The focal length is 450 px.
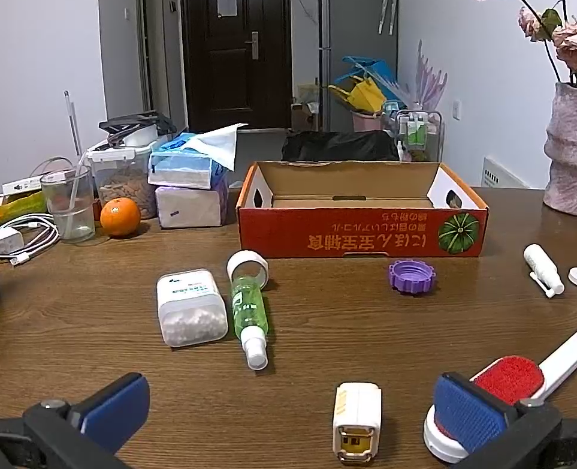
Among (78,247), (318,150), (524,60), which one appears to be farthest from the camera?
(318,150)

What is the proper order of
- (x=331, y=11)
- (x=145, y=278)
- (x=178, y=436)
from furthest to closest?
(x=331, y=11) → (x=145, y=278) → (x=178, y=436)

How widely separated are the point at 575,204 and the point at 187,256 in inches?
27.63

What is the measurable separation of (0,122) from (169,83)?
2006 mm

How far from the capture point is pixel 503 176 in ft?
5.124

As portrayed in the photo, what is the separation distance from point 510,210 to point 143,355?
2.184 feet

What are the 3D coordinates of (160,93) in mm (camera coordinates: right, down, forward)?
(-1234, -1376, 4074)

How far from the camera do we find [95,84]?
8.774 feet

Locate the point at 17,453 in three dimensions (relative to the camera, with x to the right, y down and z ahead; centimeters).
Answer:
(-6.1, 4.8, 7.8)

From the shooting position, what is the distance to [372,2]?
2936 mm

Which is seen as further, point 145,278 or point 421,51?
point 421,51

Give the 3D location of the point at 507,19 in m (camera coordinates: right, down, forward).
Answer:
(0.819, -0.827, 1.410)

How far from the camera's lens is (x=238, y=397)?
0.367 metres

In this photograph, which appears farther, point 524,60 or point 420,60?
point 420,60

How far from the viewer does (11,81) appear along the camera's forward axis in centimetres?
258.2

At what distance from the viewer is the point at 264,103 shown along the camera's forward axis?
4.957 metres

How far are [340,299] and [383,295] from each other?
52 millimetres

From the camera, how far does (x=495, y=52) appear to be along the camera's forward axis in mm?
1557

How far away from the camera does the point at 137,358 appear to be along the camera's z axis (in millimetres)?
415

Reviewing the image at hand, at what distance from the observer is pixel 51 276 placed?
22.41 inches

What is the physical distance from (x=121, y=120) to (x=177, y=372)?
19.07 inches

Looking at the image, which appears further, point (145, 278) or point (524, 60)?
point (524, 60)

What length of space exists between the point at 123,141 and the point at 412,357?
0.585 m
